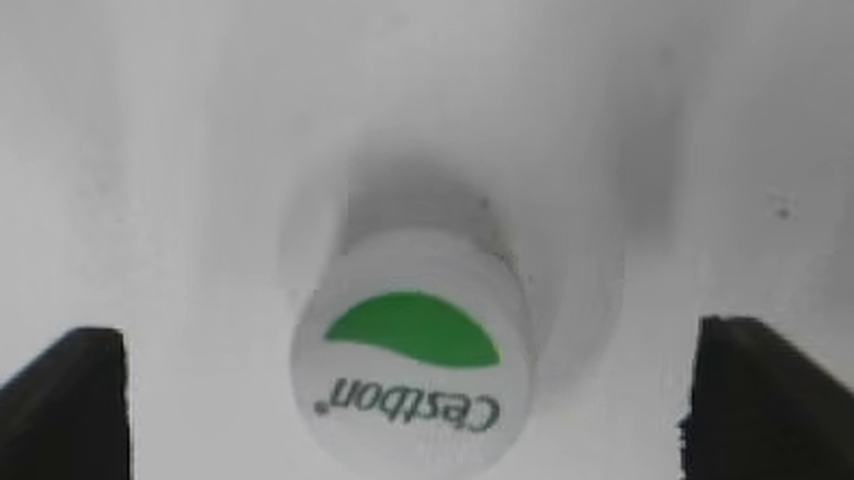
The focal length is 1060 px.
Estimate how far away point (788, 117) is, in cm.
12.3
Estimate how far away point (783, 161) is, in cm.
12.4
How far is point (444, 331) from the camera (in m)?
0.125
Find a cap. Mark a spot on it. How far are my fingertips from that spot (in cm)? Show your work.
Where the fingertips would meet: pixel (412, 402), depth ≈ 12.1 cm
Cap: pixel (416, 357), depth ≈ 12.7 cm
Forward = object depth − fingertip depth = 12.7 − 12.1 = 0.6 cm
Right of the fingertips ≈ 0.0 cm
Down from the fingertips ≈ -0.4 cm
Total distance = √(forward² + right² + down²) = √(0.6² + 0.0² + (-0.4)²) = 0.7 cm
